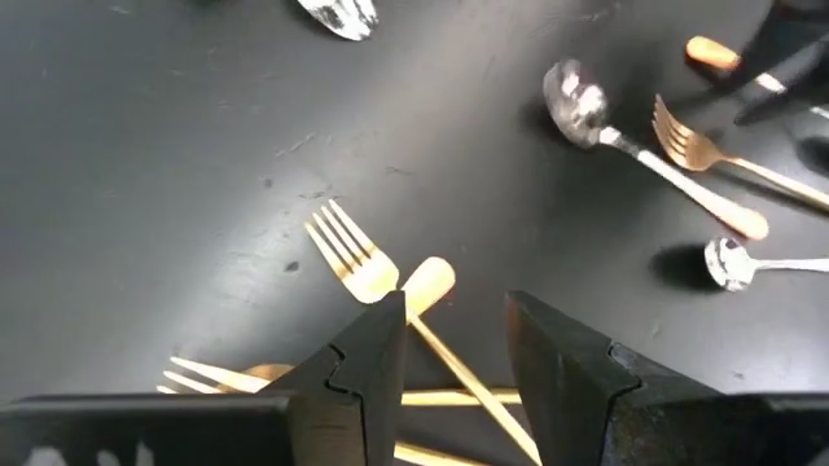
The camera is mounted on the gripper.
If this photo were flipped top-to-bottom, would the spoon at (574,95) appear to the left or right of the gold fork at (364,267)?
Right.
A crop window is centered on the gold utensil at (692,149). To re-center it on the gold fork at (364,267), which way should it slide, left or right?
Left.
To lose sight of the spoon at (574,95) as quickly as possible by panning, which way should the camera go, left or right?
Left.
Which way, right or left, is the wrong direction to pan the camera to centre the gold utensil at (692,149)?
Left.
